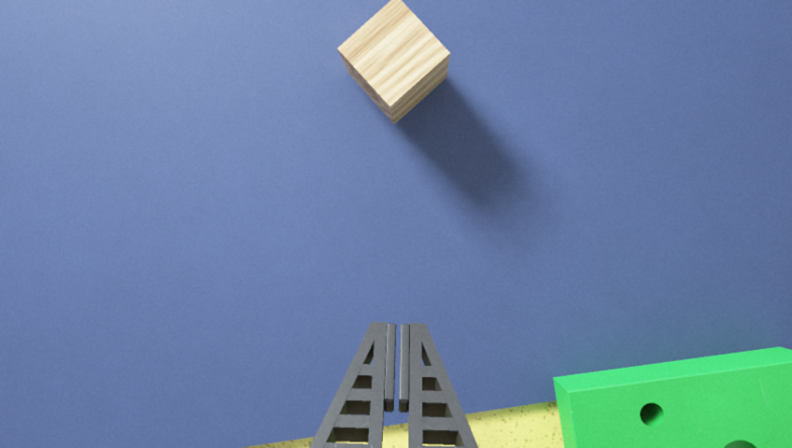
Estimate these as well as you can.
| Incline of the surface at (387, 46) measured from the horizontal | 0 degrees |
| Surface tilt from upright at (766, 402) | 90 degrees |
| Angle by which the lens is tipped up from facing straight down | 4 degrees |
